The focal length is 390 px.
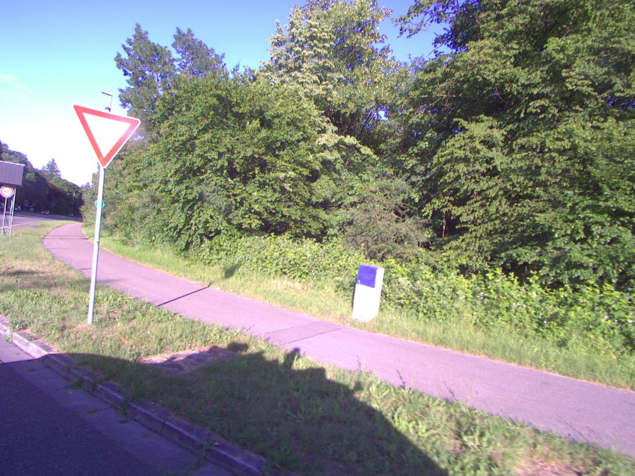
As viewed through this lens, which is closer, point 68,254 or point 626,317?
point 626,317

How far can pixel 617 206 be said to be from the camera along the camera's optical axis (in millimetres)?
8815

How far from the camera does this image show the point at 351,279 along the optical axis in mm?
9894

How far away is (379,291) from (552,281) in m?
4.17

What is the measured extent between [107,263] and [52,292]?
6.18 m

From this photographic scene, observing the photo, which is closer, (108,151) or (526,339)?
(108,151)

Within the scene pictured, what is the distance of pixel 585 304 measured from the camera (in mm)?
7554

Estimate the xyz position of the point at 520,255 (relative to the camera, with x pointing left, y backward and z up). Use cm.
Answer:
(-520, -1029, -44)

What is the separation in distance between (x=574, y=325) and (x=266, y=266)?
7866 millimetres

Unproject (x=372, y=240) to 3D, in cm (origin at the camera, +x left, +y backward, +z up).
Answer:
(-198, -1428, -10)

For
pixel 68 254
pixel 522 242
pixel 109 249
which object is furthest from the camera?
pixel 109 249

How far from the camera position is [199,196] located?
14601 millimetres

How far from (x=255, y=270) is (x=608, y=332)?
27.4ft

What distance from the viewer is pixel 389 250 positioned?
13.5 meters

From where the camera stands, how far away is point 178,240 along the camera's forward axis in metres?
16.9

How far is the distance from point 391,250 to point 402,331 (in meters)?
6.68

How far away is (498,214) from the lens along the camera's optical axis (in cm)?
1247

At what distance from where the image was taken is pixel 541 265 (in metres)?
10.1

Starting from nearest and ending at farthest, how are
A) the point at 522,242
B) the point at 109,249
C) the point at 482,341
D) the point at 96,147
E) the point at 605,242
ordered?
1. the point at 96,147
2. the point at 482,341
3. the point at 605,242
4. the point at 522,242
5. the point at 109,249

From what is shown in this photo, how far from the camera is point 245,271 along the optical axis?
11.9 meters

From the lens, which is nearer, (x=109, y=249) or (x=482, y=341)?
(x=482, y=341)

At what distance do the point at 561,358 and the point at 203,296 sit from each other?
6973 millimetres

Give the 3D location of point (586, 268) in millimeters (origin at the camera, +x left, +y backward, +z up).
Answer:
(-6019, -9000, -668)
